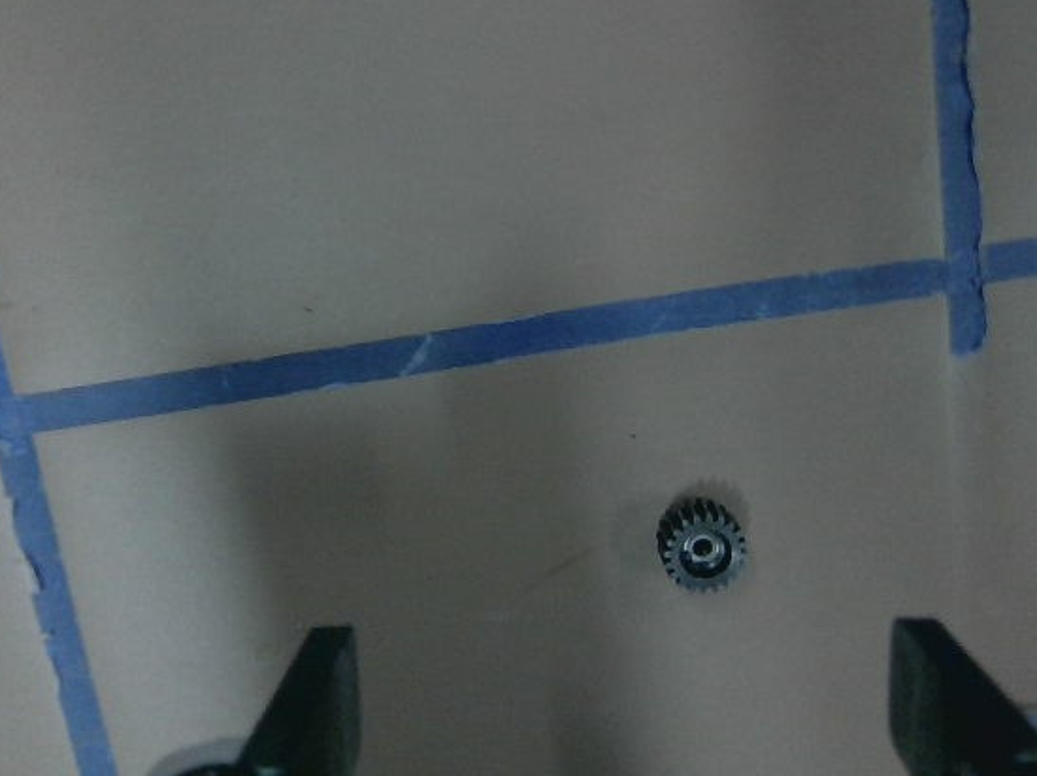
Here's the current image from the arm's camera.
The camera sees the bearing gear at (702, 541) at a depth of 22.9 centimeters.
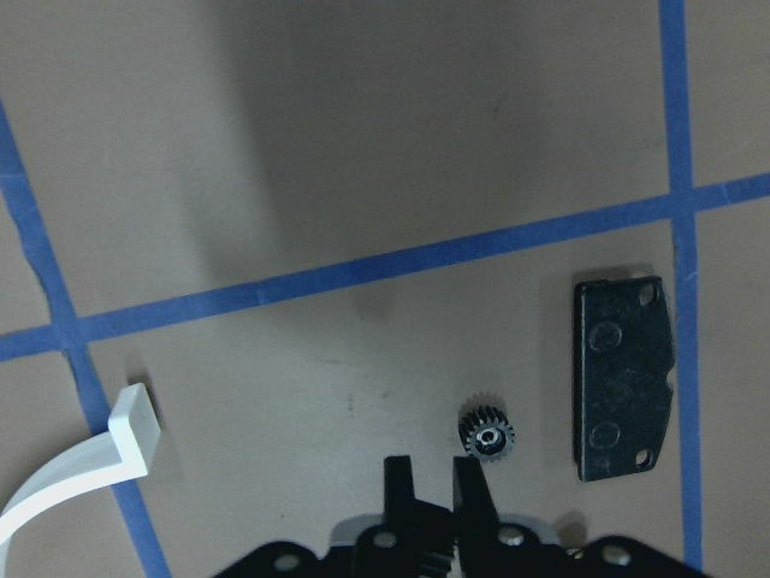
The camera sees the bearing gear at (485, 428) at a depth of 23.0 centimeters.
